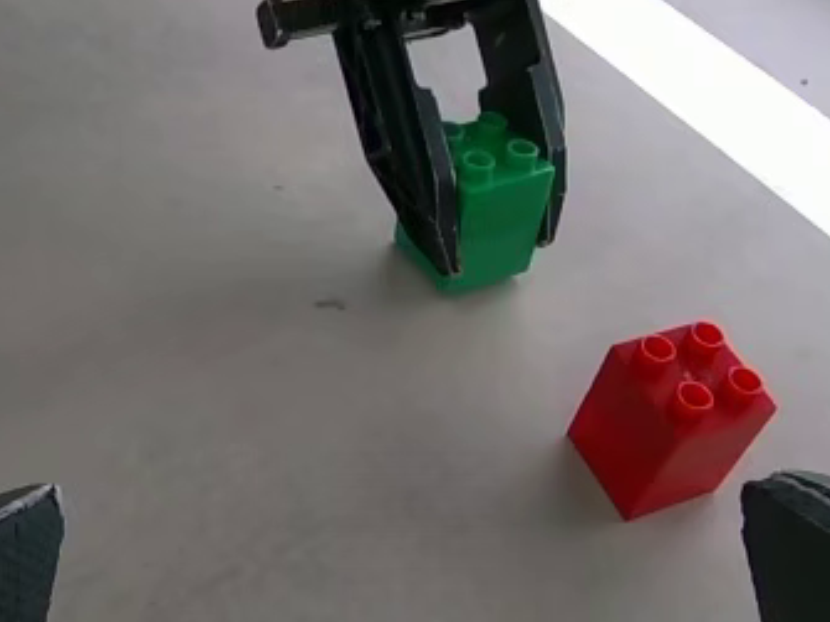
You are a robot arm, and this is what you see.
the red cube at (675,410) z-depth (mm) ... 221
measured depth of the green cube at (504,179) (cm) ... 27
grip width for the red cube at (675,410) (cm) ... 4
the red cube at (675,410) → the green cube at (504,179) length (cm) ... 8
